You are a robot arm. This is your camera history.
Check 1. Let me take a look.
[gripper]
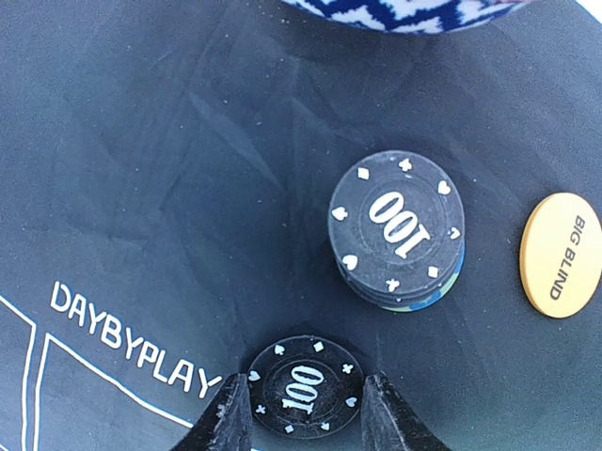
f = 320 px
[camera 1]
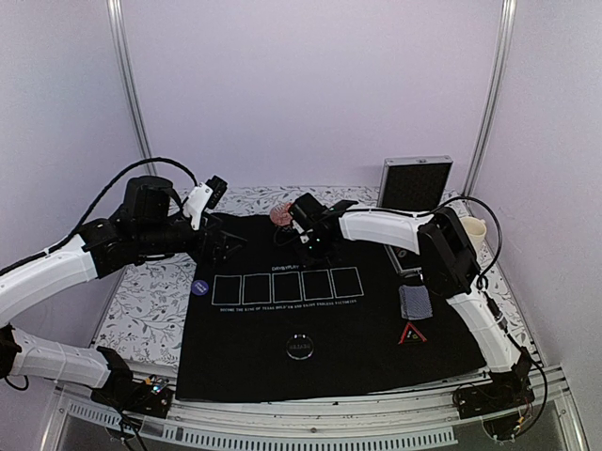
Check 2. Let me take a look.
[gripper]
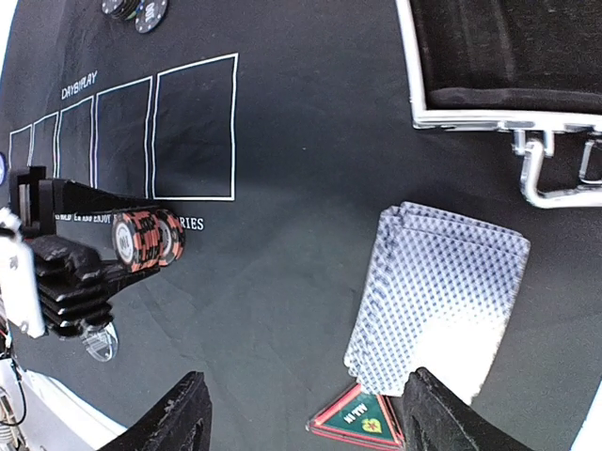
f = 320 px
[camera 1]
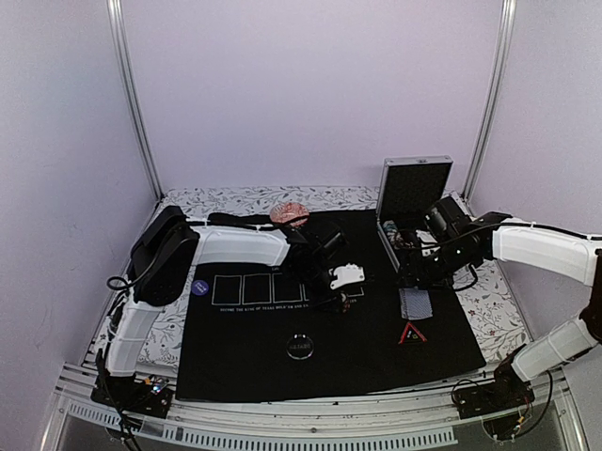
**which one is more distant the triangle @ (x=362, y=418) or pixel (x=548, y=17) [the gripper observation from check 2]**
triangle @ (x=362, y=418)

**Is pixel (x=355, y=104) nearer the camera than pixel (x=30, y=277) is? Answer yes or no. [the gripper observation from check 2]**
No

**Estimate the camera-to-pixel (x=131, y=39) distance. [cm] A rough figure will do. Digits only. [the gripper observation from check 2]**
21

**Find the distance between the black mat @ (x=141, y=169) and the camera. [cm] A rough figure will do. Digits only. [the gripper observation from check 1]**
10

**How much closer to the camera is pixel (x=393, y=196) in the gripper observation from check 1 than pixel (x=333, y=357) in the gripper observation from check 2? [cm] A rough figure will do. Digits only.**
10

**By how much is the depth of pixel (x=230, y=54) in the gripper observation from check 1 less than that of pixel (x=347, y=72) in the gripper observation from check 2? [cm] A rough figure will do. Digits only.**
6

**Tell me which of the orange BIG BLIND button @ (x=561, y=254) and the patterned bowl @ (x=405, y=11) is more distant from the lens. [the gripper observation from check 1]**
orange BIG BLIND button

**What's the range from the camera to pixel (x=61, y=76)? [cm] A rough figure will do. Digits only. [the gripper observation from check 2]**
25

